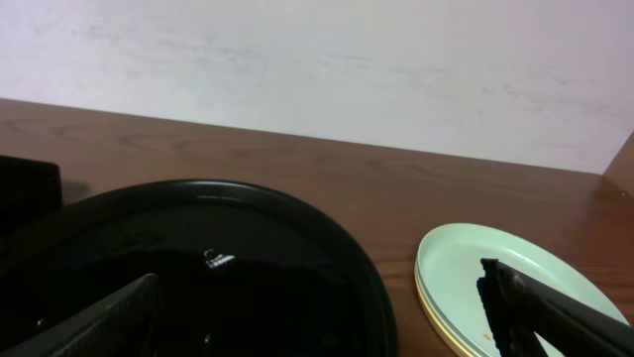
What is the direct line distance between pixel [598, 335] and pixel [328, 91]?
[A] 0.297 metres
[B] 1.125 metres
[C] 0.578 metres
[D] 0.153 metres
C
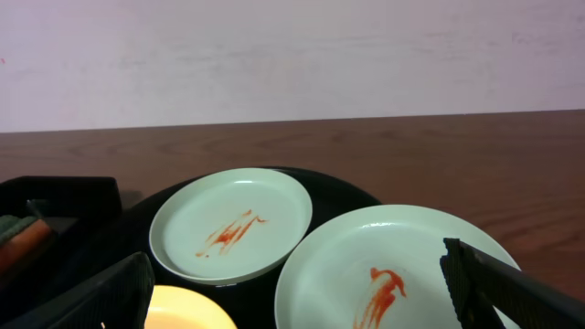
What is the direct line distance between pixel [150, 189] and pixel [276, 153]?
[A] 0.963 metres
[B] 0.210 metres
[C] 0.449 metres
B
